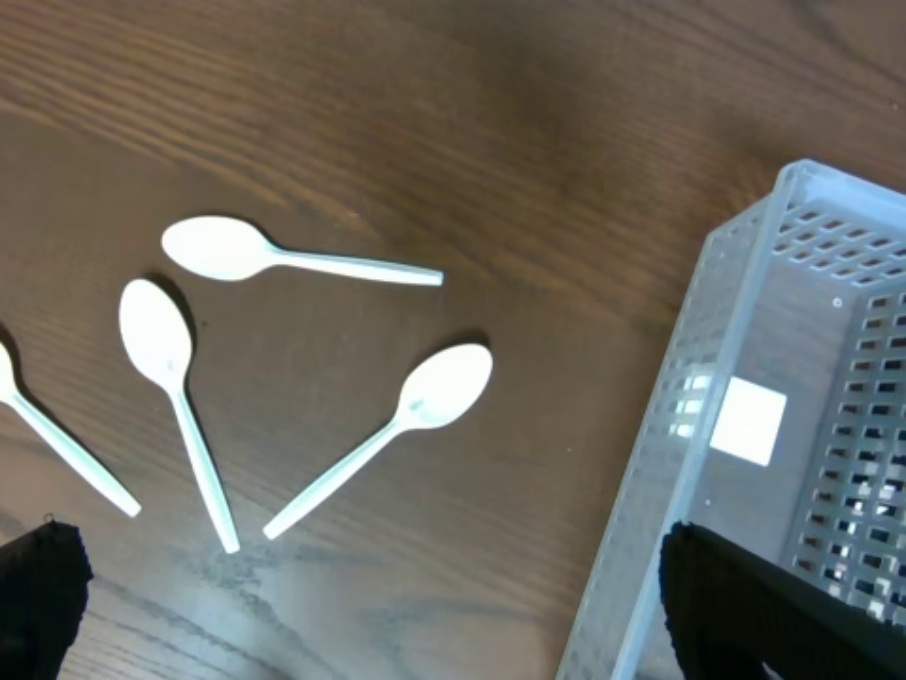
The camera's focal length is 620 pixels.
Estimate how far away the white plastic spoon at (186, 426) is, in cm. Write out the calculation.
Physical size ≈ 17.0 cm
Edge pixels: (137, 279), (228, 552)
Size in the image = sqrt((228 - 137)^2 + (552 - 279)^2) = 288 px
Distance = focal length * physical size / size in the image = 620 * 17.0 / 288 = 36.6 cm
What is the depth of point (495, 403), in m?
0.37
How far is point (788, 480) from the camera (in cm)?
36.5
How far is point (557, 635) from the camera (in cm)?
35.7
